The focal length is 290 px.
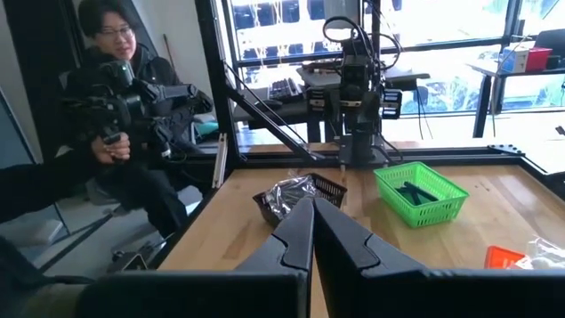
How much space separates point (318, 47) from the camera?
3.263 metres

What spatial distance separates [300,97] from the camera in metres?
1.192

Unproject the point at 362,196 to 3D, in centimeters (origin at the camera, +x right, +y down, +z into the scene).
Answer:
(17.4, 8.1, 62.0)

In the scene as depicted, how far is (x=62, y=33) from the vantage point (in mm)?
2194

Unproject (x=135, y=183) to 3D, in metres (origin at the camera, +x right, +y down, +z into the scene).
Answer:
(-0.686, 0.112, 1.351)

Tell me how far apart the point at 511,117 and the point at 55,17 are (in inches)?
172.85

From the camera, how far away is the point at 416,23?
10.230 ft

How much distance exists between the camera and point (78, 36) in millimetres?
2233

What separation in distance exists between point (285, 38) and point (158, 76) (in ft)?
7.429

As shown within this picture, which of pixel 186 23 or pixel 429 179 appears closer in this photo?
pixel 429 179

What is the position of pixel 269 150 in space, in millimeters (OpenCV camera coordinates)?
(-41, -28, 891)

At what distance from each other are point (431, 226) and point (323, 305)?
0.255 metres

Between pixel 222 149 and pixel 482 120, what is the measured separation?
2.516m

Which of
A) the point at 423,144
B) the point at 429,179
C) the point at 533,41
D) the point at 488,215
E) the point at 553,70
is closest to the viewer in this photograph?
the point at 488,215

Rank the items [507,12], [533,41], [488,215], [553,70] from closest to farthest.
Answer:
[488,215] < [553,70] < [533,41] < [507,12]

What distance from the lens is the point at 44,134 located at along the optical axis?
235.2 centimetres

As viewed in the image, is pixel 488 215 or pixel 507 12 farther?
pixel 507 12

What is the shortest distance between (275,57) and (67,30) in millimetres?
1994

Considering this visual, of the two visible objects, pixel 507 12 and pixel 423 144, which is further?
pixel 507 12

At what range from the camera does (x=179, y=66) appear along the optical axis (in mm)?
3200

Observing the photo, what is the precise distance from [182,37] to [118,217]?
1.993 meters

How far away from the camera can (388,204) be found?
22.84 inches

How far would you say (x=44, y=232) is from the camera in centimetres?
75.4
